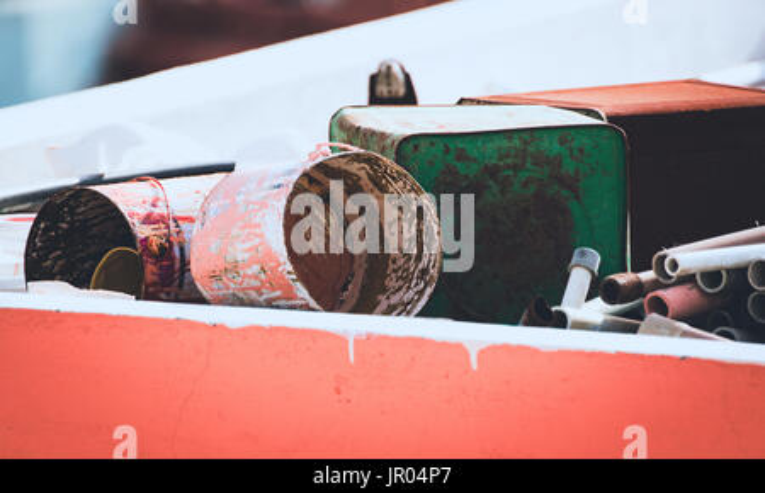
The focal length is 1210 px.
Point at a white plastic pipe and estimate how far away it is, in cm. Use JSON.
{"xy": [672, 328], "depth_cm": 105.7}
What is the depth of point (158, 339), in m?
1.046
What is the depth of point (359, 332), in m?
0.982
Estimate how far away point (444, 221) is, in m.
1.265
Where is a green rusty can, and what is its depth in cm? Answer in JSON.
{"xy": [510, 194], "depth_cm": 126.9}
